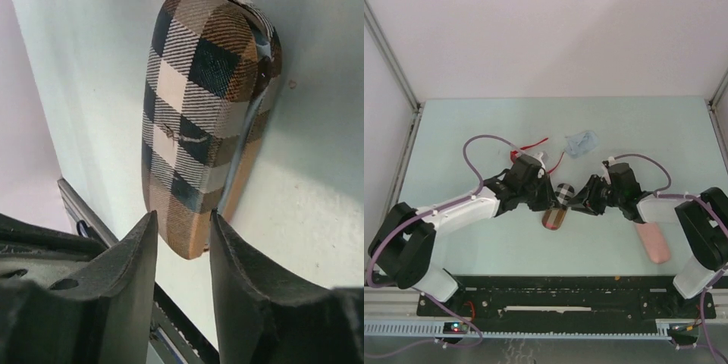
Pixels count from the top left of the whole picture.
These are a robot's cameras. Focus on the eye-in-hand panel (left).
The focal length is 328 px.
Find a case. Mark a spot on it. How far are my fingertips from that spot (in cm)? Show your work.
Where the fingertips would meet: pixel (182, 219), depth ≈ 14.9 cm
Case: pixel (204, 121), depth ≈ 13.4 cm
Ahead = object depth - fingertip depth = 13.4 - 14.9 = -1.5 cm
Right of the fingertips ≈ 0.9 cm
Down from the fingertips ≈ -4.2 cm
Distance = √(ahead² + right² + down²) = √((-1.5)² + 0.9² + (-4.2)²) = 4.5 cm
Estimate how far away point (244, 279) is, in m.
0.08
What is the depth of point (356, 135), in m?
0.12
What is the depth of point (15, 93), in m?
0.64
